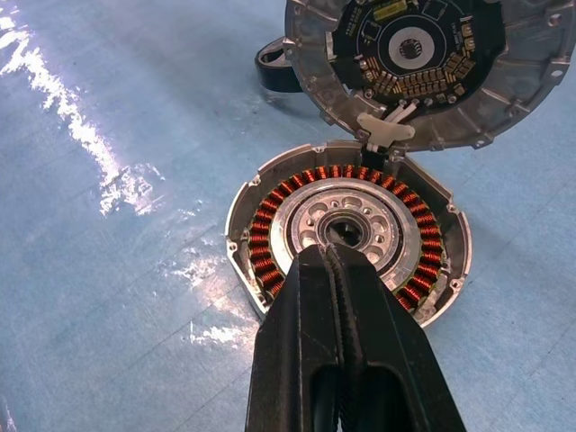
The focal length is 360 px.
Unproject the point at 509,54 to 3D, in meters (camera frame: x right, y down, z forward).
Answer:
(0.073, -0.052, 0.114)

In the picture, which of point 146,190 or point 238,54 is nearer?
point 146,190

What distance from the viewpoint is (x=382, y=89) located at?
5.75 inches

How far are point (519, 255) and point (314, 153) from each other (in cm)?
11.0

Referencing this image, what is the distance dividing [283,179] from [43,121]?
7.52 inches

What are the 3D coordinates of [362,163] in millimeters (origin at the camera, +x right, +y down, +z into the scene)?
(38, -25, 172)

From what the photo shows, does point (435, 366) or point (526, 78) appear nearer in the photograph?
point (435, 366)

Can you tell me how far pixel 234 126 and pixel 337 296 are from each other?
179 mm

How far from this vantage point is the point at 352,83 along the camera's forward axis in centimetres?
15.0

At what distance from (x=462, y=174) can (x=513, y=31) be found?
0.099 meters

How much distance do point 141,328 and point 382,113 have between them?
0.470ft

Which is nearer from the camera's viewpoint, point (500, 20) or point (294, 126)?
point (500, 20)

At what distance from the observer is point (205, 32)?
29.5 centimetres

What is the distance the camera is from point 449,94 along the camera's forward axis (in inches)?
5.38

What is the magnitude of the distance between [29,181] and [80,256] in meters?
0.074

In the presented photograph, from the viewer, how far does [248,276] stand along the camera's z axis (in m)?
0.144

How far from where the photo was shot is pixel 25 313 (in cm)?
16.8

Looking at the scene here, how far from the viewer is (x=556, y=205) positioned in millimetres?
183

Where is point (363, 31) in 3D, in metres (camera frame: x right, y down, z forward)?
(0.030, -0.069, 0.132)

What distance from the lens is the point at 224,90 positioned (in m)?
0.252

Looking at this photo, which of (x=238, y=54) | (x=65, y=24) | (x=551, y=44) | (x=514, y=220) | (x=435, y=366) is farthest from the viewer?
(x=65, y=24)

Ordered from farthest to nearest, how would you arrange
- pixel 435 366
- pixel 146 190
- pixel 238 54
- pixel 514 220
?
1. pixel 238 54
2. pixel 146 190
3. pixel 514 220
4. pixel 435 366

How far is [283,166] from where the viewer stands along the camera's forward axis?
0.557 feet
